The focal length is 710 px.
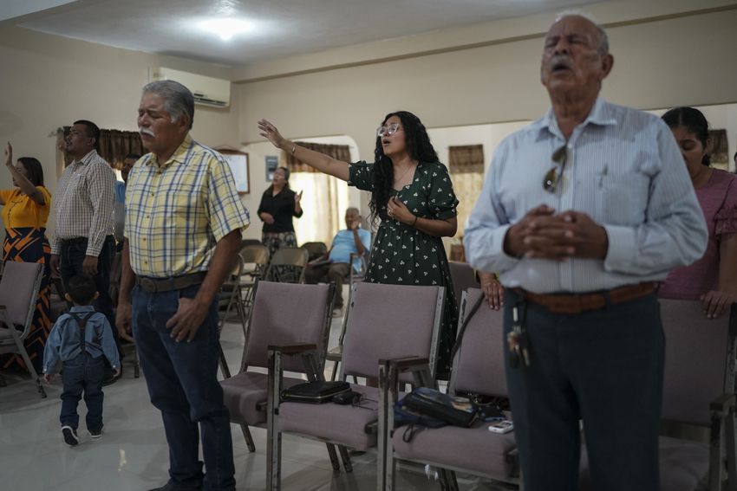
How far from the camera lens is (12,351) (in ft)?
14.6

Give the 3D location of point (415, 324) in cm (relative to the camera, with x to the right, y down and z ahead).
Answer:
(18, 31, 279)

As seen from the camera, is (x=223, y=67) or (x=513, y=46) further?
(x=223, y=67)

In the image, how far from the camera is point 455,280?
380 cm

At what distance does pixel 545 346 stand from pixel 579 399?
0.43ft

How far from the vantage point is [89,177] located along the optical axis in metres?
4.60

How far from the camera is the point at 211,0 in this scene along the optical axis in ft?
20.3

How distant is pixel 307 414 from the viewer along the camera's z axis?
2529 mm

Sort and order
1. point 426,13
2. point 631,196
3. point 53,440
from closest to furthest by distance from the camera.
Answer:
point 631,196 < point 53,440 < point 426,13

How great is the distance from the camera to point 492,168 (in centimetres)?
170

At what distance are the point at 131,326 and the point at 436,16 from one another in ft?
16.4

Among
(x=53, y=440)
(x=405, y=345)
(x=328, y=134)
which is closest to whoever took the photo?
(x=405, y=345)

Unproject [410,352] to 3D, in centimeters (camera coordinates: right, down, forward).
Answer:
(16, 41, 276)

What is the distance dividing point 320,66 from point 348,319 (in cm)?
592

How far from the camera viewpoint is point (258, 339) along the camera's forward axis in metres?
3.11

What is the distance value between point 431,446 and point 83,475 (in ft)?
5.81

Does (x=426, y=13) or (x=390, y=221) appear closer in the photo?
(x=390, y=221)

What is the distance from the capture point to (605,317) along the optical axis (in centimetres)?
147

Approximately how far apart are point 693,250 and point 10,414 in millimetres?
3939

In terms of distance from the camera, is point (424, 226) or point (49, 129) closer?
point (424, 226)

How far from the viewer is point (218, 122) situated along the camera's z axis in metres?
9.01

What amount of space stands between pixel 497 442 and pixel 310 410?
726 millimetres

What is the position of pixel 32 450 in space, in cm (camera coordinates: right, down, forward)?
(-165, 101, 350)
